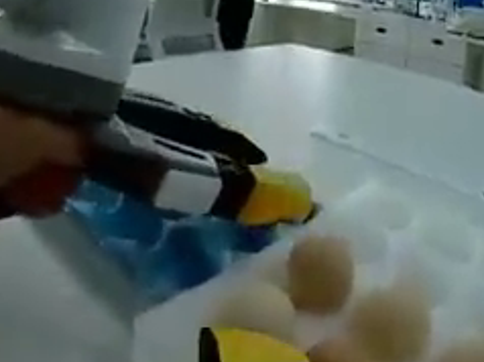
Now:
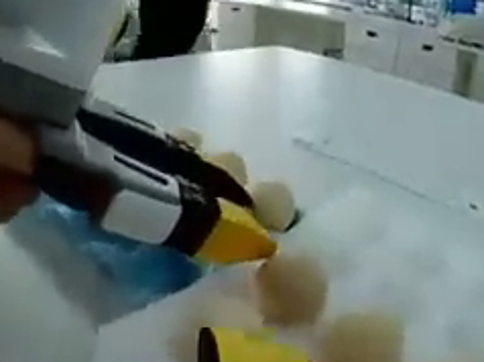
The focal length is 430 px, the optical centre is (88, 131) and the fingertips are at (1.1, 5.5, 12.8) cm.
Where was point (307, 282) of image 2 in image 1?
[334, 268]
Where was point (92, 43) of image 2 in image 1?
[126, 44]
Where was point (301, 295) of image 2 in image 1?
[329, 281]
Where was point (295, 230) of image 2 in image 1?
[316, 221]
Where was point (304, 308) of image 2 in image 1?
[331, 293]
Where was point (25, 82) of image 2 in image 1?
[69, 81]
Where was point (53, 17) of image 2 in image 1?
[87, 21]
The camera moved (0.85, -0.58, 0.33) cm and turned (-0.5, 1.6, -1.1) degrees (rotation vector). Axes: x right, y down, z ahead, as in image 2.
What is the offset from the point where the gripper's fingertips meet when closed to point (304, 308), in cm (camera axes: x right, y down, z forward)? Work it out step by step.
Same point in image 1: (331, 293)
Lens distortion: large, but it has little effect on this depth
Without the rotation = (331, 293) rotated by (0.5, -1.6, 1.1) degrees = (312, 291)
Disparity in y = 291 − 308 = -17 px
Pixels from centre = 291 − 131 = 160 px
Depth = (focal length × move down − pixels from centre × move ahead) ÷ disparity = (430 × (-0.58) − 160 × 0.33) ÷ (-17) = (-249.4 − 52.8) ÷ (-17) = -302.2 ÷ (-17) = 17.8 cm
Right of the camera ≈ 10.5 cm
Down from the camera ≈ 8.6 cm
From the fingertips = (right, down, depth) − fingertips = (10.5, 8.6, 17.8) − (1.1, 5.5, 12.8) = (9.4, 3.1, 5.0) cm
Would closing now pinch that exact spot? no
